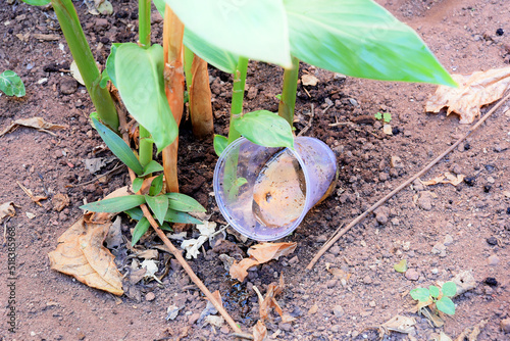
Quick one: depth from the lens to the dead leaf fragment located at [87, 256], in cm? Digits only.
46

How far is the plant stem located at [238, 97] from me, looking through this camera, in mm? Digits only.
436

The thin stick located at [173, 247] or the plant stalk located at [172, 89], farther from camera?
thin stick

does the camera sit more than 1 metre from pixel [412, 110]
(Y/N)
N

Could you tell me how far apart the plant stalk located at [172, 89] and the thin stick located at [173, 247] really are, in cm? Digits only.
15

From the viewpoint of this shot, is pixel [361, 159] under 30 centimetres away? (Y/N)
N

